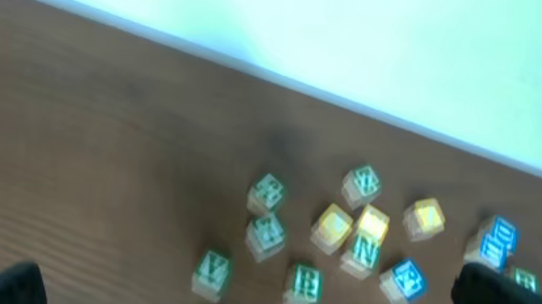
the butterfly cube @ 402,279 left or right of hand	right
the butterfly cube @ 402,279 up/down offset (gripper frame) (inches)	10.2 down
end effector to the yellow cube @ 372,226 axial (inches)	12.2
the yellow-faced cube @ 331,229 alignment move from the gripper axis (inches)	3.6 right and 8.7 down
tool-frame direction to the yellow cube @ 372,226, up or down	down
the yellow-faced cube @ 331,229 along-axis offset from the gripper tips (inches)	11.7
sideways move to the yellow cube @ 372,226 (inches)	5.5 right
